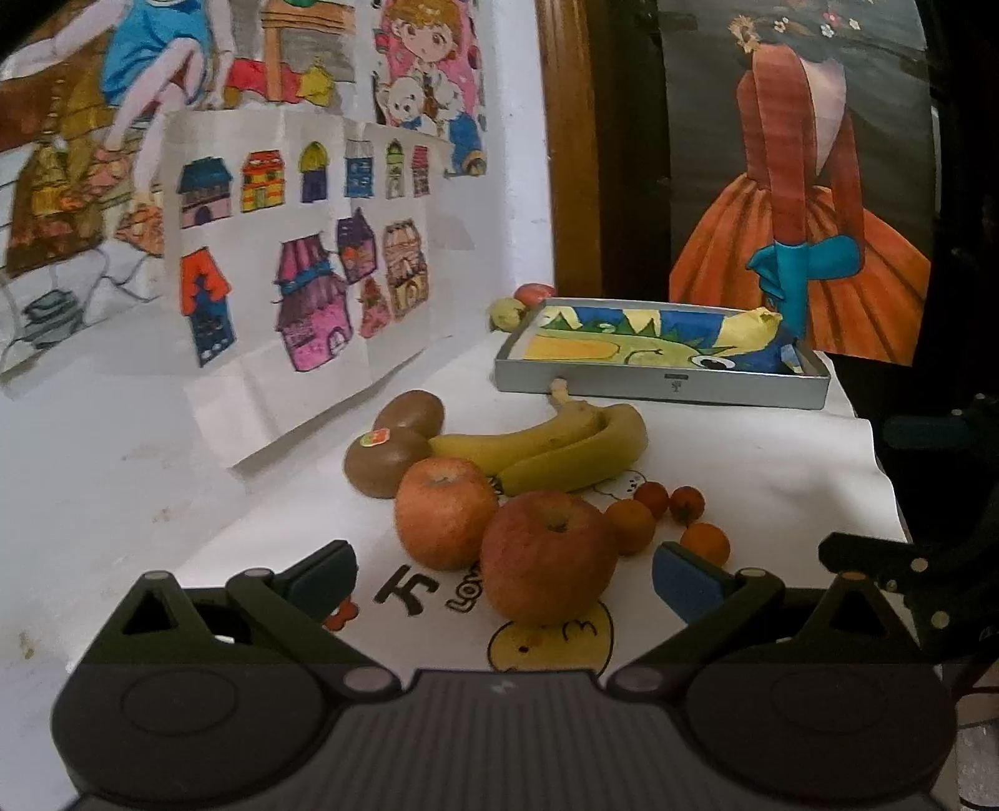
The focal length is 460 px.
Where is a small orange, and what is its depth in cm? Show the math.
Position in the image: (632, 522)
Opposite edges: (623, 499), (642, 550)
Size in pixels = √((642 − 623)² + (550 − 499)²) = 54 px
True size ≈ 3.3 cm
Distance = focal length × true size ÷ size in pixels = 460 × 3.3 ÷ 54 = 28.1 cm
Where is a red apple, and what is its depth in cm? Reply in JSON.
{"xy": [529, 294], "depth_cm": 68.0}
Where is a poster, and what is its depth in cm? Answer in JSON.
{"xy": [803, 125], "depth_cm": 59.2}
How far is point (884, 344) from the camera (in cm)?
72.7
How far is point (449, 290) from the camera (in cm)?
55.7
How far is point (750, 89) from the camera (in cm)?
59.8
